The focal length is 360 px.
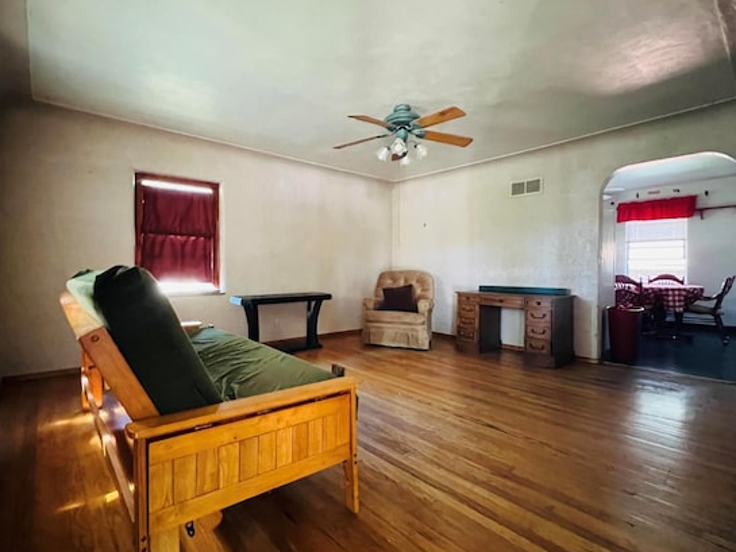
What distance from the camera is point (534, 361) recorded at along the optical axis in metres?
4.27

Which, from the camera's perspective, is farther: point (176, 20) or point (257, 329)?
point (257, 329)

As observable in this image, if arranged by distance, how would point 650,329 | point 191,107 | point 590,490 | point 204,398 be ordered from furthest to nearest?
point 650,329
point 191,107
point 590,490
point 204,398

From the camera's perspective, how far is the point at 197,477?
1169 millimetres

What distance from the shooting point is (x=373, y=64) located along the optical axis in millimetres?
2682

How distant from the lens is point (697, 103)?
350cm

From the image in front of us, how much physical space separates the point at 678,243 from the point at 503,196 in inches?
180

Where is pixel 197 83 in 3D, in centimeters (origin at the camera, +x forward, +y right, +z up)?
(290, -141, 159)

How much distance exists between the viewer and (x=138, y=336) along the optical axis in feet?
3.50

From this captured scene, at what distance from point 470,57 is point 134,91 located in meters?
2.77

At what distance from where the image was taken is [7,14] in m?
2.00

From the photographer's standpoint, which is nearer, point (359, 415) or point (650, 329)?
point (359, 415)

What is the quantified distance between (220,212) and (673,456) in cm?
458

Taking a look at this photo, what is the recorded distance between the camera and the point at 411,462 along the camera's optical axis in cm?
203

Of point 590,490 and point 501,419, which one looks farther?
point 501,419

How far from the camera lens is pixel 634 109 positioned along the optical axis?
3.59 m

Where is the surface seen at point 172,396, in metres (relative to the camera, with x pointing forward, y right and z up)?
(1.15, -0.65, -0.40)

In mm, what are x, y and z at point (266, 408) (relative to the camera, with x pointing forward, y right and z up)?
(1303, -375, -484)

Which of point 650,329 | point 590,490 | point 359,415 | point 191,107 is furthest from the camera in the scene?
point 650,329

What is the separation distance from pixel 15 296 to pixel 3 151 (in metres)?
1.31

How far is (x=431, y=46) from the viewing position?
8.19ft

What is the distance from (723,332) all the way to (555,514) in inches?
245

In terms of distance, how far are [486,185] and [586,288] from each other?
1880 millimetres
